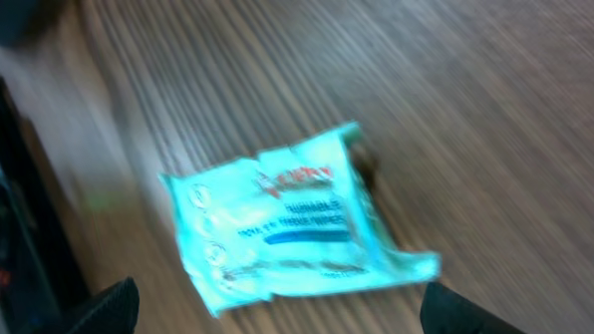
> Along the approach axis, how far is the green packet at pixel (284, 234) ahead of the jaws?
5.6 centimeters
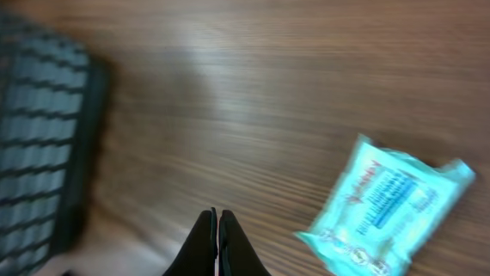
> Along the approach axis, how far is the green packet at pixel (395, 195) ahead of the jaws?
9.5 centimeters
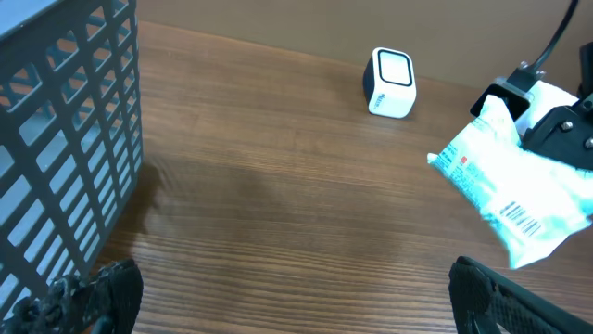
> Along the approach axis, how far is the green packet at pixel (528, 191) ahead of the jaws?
13.1 centimeters
